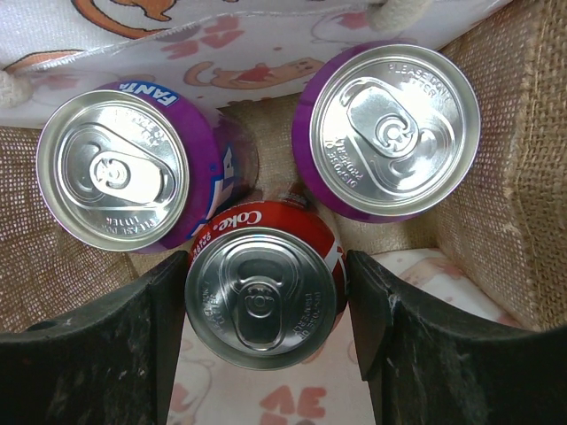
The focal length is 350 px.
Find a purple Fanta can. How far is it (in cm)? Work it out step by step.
Pixel: (138, 164)
Endpoints: (61, 224), (203, 110)
Apparent span = √((203 - 61)² + (224 - 110)²) = 182 px
Actual span ≈ 6.3 cm
Distance = focal length · actual span / apparent span = 350 · 6.3 / 182 = 12.1 cm
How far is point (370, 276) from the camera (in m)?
0.11
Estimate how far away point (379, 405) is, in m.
0.10
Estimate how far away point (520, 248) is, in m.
0.11
